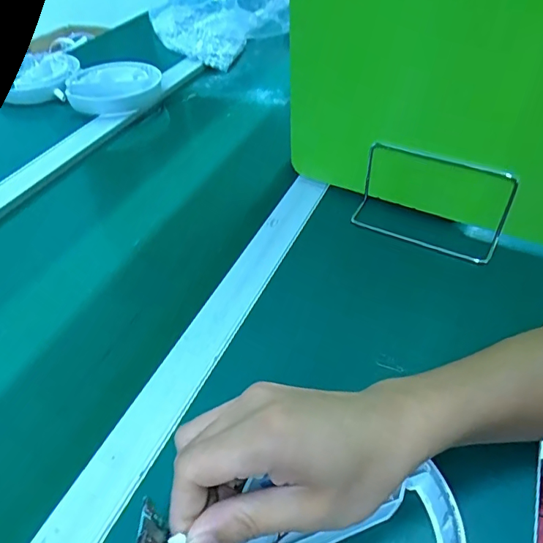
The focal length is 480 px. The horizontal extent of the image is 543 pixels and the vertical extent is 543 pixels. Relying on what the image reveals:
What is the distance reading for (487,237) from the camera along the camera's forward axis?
0.506 metres

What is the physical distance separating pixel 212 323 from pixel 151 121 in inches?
20.23

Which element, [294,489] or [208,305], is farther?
[208,305]

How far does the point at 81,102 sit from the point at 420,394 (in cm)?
67.3

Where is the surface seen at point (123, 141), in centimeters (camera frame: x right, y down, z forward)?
(-26.4, -23.2, 84.8)

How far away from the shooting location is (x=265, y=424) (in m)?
0.222

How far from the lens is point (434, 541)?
0.976 feet

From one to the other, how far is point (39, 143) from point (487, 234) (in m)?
0.767

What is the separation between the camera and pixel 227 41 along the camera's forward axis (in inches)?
35.98

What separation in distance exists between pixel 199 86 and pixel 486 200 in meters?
0.633

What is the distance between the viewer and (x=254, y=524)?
0.224m

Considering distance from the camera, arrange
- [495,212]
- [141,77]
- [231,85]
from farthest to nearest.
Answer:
1. [231,85]
2. [141,77]
3. [495,212]

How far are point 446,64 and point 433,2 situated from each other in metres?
0.087

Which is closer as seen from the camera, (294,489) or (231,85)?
(294,489)

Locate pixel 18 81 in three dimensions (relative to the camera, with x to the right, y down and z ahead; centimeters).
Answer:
(-43.4, -32.6, 81.6)

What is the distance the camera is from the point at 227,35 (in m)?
0.907

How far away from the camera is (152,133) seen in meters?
0.857

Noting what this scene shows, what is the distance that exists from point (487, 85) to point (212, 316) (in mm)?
291

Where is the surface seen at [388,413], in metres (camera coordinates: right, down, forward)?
(0.063, 0.077, 0.258)

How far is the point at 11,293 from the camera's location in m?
1.117

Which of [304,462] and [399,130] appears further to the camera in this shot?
[399,130]

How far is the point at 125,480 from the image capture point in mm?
330

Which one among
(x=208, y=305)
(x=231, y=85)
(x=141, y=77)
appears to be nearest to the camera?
(x=208, y=305)
